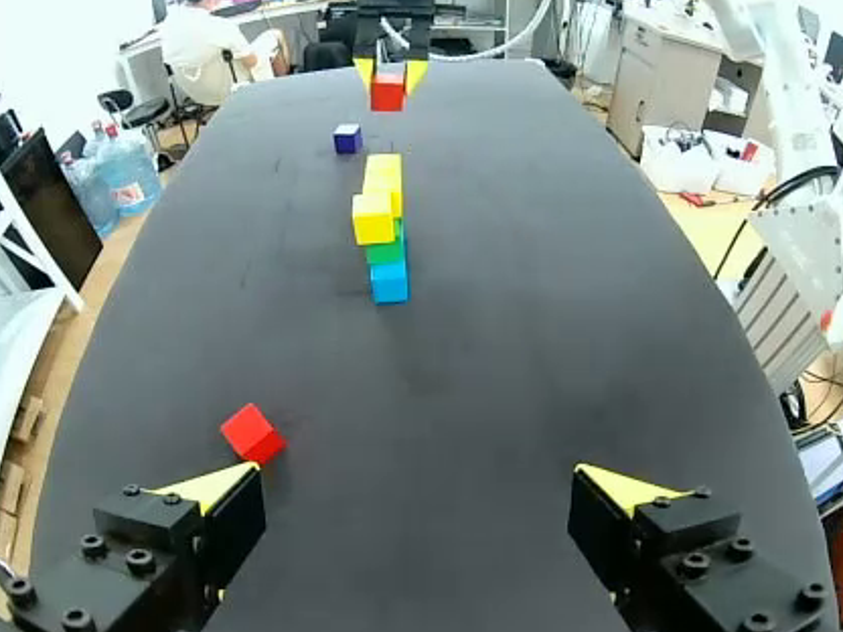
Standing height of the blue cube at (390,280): 34 millimetres.
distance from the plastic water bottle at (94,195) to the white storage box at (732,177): 3325 millimetres.
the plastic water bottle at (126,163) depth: 1652 millimetres.
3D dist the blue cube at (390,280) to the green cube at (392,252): 26 millimetres.
